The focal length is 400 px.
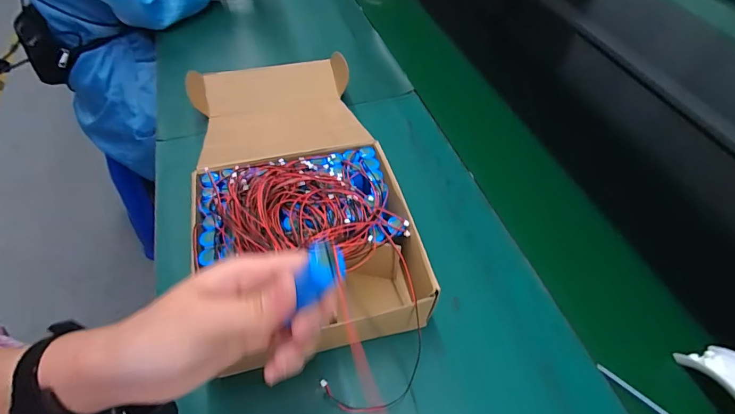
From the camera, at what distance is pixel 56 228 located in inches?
61.38

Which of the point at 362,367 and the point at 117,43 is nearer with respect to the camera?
the point at 362,367

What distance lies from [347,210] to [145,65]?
0.689 m

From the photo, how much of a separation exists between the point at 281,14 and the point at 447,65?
0.358 m

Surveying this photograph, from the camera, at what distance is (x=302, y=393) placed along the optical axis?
352 mm

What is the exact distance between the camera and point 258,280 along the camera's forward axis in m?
0.215

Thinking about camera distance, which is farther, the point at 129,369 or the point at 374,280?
the point at 374,280

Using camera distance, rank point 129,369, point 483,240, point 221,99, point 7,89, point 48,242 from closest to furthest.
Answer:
point 129,369, point 483,240, point 221,99, point 48,242, point 7,89

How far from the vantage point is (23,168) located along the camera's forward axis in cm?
157.3

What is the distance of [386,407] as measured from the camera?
343 millimetres

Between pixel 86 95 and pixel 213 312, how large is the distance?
926mm

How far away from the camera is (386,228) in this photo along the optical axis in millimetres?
381

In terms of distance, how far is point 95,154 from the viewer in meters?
1.686

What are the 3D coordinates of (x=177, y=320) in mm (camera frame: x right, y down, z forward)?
(-95, 56, 198)

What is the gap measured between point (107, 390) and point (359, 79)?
21.31 inches

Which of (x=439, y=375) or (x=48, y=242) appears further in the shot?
(x=48, y=242)

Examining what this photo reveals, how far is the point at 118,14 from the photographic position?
0.690m

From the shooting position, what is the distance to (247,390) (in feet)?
1.159

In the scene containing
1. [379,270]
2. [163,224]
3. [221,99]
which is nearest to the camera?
[379,270]

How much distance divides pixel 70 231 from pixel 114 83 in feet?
3.457

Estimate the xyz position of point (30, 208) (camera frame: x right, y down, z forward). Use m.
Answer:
(-1.304, 0.005, 1.537)

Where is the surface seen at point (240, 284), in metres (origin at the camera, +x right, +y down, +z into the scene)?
(-0.068, 0.041, 0.213)

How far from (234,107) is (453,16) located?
57.36 inches
